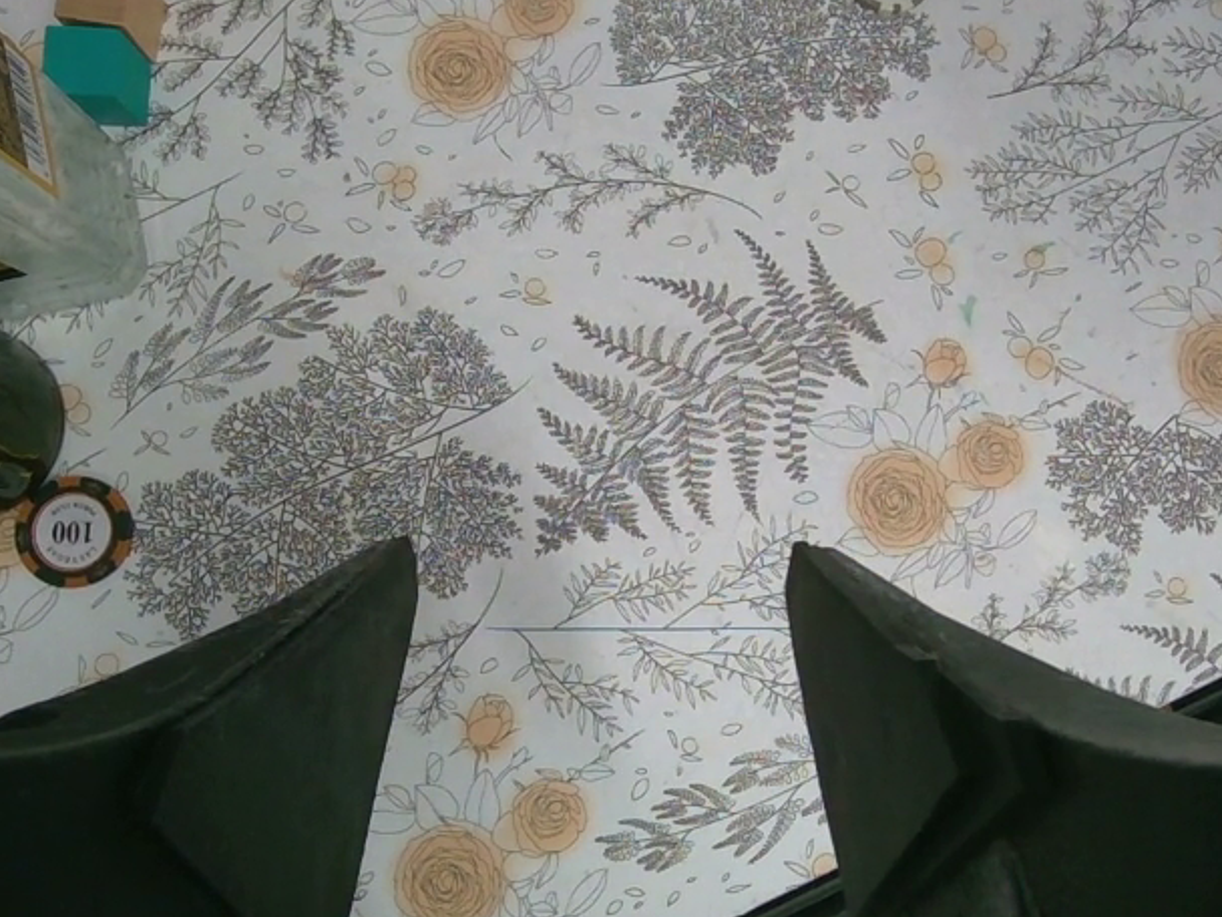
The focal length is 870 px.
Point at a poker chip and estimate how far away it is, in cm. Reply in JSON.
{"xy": [77, 529], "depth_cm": 30.5}
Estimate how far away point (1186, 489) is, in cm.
33.8
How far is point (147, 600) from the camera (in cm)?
30.7
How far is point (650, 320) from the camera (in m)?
0.33
